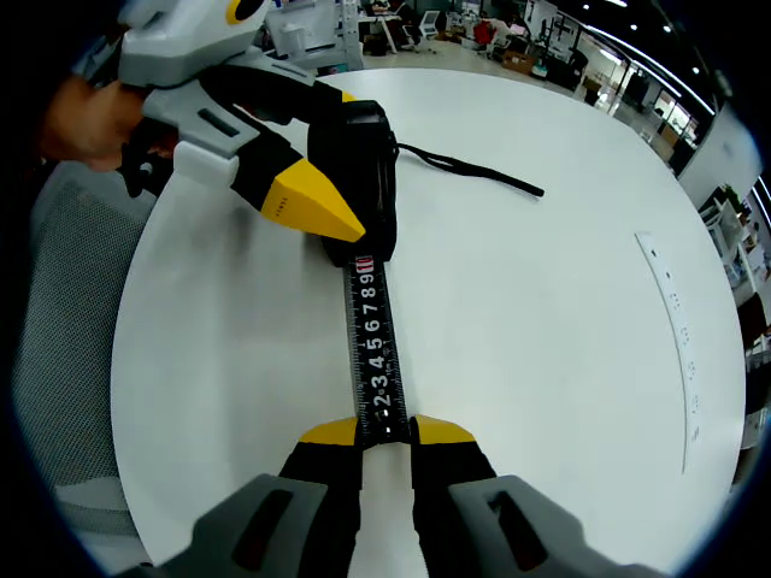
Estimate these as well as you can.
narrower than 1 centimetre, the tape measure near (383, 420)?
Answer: No.
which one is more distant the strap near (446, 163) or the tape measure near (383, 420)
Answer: The farther one is the strap.
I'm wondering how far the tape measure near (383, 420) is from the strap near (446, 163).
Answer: Estimated: 20.8 centimetres.
